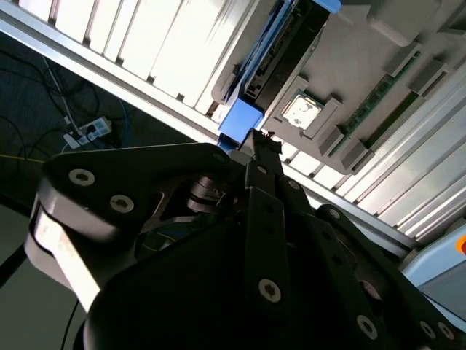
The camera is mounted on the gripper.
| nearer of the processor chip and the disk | disk |
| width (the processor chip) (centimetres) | 3.3 |
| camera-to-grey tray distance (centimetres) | 29.7 |
